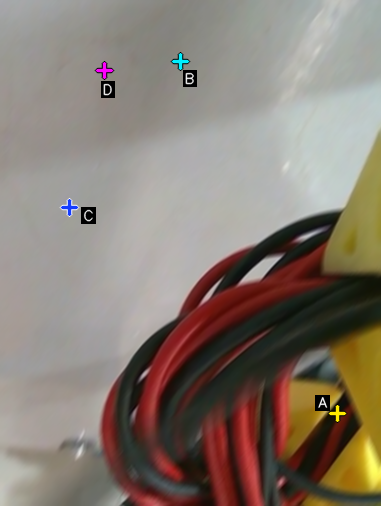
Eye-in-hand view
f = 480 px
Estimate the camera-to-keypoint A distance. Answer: 12.4 cm
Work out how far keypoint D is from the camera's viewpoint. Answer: 19.8 cm
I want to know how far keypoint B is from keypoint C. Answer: 10.0 cm
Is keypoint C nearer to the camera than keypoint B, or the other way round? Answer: keypoint B
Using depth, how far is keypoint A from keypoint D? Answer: 15.5 cm
